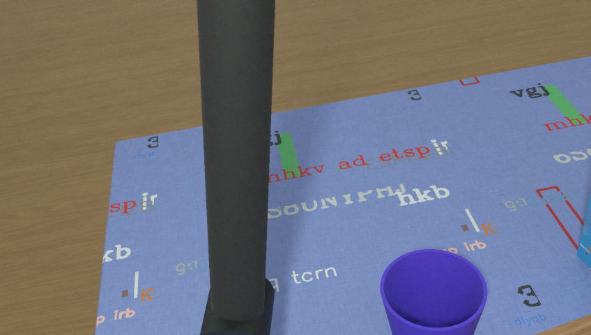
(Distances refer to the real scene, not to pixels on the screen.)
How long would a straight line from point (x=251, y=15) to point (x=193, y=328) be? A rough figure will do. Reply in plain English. Straight line: 388 mm.
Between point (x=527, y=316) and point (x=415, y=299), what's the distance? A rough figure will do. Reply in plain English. Straight line: 106 mm.
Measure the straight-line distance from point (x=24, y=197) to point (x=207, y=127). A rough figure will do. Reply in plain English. About 1721 mm, straight-line.
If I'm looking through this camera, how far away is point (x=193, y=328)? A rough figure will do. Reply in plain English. 623 mm, roughly.
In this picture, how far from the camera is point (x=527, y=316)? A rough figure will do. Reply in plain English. Estimated at 592 mm.
